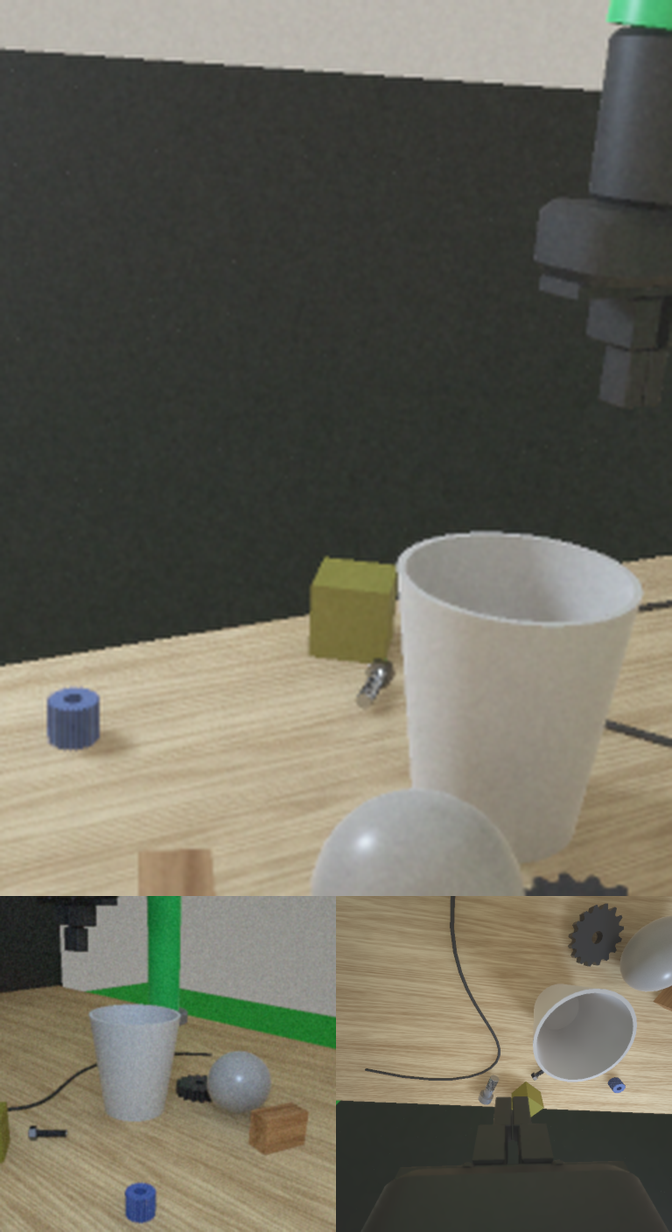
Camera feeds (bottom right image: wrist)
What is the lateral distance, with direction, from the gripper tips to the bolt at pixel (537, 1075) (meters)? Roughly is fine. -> My estimate is 0.04 m right.
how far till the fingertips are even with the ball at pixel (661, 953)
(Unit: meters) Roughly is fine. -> Close to 0.10 m.
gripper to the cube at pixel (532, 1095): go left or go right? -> Right, no doubt.
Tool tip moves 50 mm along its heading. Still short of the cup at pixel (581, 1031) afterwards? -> Yes.
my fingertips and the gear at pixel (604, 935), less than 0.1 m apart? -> No.
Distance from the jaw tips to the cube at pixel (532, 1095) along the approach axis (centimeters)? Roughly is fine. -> 13 cm ahead.
